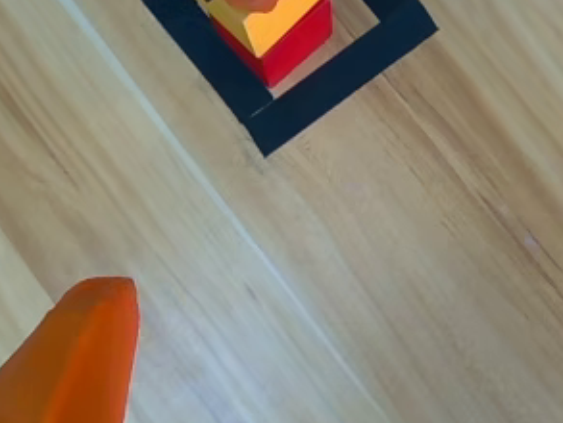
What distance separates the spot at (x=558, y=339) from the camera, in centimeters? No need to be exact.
33 cm
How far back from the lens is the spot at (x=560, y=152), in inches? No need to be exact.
14 in
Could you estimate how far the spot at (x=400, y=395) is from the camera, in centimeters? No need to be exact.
33 cm
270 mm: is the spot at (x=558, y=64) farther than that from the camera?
Yes
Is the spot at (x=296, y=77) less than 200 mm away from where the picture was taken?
No
